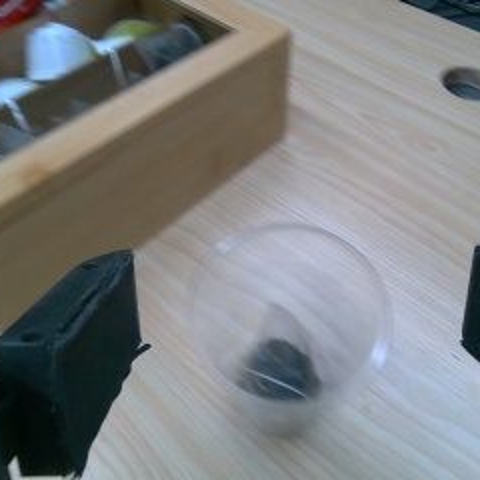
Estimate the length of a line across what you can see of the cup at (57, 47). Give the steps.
True span ≈ 4.1 cm
Edge pixels: (26, 63), (82, 35)
Span in pixels = √((82 - 26)² + (63 - 35)²) = 63 px
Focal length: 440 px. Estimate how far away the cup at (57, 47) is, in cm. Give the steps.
Distance = focal length · true span / span in pixels = 440 · 4.1 / 63 = 28.6 cm
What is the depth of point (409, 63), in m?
0.40
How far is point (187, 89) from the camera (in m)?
0.23
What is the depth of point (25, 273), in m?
0.22
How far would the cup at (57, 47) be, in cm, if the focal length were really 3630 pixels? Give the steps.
Distance = focal length · true span / span in pixels = 3630 · 4.1 / 63 = 236.2 cm
